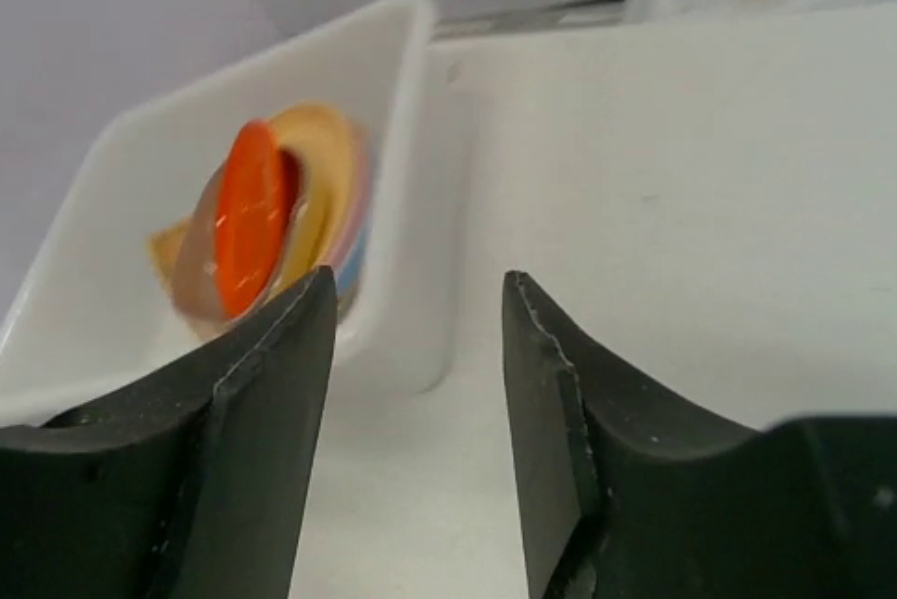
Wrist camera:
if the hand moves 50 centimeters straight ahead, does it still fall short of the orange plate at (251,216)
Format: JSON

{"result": false}

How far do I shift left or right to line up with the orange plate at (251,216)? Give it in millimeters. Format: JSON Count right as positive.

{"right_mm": -142}

